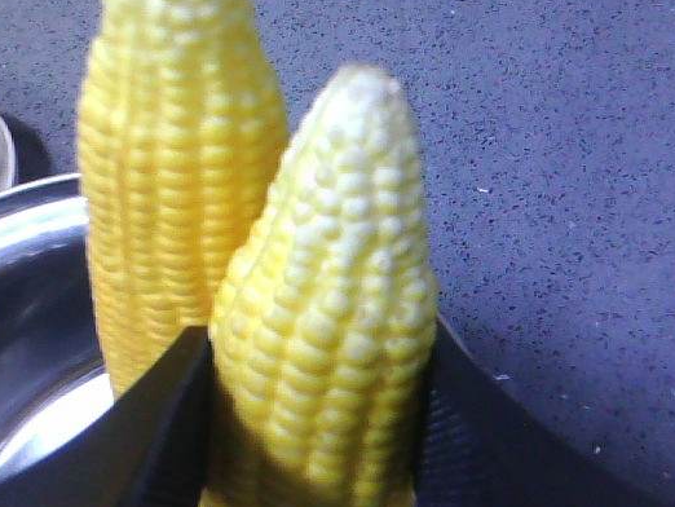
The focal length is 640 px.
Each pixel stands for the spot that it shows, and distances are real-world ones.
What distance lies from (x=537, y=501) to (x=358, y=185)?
43 millimetres

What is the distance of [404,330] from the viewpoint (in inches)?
3.83

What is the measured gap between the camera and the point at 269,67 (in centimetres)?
11.2

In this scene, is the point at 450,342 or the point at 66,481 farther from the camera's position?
the point at 450,342

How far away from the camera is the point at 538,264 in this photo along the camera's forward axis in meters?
0.302

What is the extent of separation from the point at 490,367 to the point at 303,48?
0.229m

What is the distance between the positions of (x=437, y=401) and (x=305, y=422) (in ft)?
0.067

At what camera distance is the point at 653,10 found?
362mm

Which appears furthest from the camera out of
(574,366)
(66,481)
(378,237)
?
(574,366)

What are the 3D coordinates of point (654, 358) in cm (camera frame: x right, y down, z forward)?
(13.1, 4.3, 27.5)

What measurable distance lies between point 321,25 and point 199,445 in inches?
13.95

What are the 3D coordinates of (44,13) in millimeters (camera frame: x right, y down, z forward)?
(-216, -177, 461)

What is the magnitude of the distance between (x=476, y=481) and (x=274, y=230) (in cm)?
4.3

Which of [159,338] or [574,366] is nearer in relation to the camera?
[159,338]

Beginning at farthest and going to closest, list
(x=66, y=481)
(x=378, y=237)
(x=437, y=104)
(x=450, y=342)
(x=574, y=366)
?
1. (x=437, y=104)
2. (x=574, y=366)
3. (x=450, y=342)
4. (x=378, y=237)
5. (x=66, y=481)

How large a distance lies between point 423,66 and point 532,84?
62 millimetres

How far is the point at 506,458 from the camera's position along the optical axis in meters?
0.079

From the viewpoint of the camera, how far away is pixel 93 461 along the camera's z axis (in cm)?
7.5

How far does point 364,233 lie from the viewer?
9.1 cm

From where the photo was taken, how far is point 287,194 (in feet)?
0.307

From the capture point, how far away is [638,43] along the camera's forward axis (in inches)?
13.86

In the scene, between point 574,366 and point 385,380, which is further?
point 574,366

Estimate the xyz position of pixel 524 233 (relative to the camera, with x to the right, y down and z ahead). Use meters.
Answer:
(0.089, -0.010, 0.310)
